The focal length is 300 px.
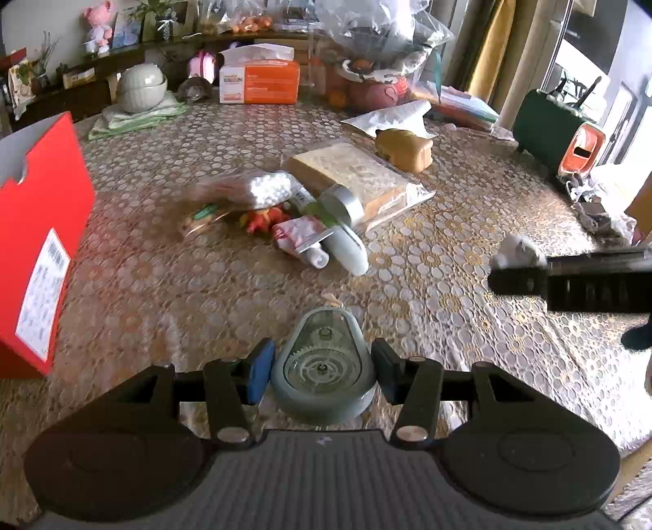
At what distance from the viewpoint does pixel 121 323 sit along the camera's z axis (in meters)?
0.182

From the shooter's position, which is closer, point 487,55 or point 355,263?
point 355,263

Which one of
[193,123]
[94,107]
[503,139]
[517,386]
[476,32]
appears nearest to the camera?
[517,386]

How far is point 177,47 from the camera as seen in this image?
134.0 cm

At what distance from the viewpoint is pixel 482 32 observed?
105.9 cm

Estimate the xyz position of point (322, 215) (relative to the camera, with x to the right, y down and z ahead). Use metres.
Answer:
(-0.001, -0.045, 0.244)

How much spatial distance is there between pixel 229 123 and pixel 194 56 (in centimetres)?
139.2

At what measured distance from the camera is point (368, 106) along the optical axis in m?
0.451

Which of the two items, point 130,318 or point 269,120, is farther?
point 269,120

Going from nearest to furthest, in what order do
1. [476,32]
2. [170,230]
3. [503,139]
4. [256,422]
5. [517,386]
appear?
[517,386] < [256,422] < [170,230] < [503,139] < [476,32]

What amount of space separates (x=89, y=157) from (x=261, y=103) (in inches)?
11.48

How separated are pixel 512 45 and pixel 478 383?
1.830m

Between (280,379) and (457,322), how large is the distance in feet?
0.522

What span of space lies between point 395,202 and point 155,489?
0.273 meters

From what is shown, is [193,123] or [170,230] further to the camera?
[193,123]

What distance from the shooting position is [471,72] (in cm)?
123.3

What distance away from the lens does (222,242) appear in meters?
0.243

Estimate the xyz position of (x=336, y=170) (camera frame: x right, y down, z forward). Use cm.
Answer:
(1.4, -10.1, 29.5)

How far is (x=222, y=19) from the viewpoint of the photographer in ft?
3.593

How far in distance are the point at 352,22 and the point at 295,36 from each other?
1.221 m

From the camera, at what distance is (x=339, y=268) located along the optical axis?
240 millimetres

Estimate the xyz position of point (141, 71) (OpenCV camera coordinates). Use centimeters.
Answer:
(-29.7, -32.5, 35.3)

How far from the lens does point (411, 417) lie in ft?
0.218
